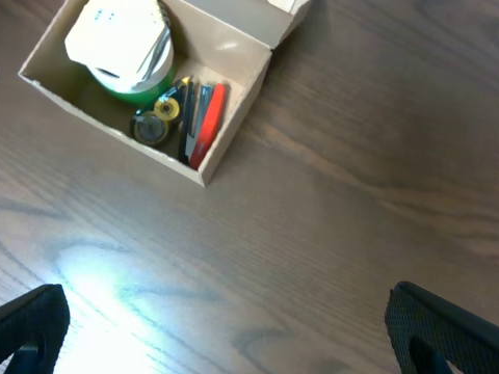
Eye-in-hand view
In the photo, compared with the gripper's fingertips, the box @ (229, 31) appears higher.
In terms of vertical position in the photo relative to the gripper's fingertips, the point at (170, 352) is further down.
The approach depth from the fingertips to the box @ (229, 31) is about 28.0 cm.
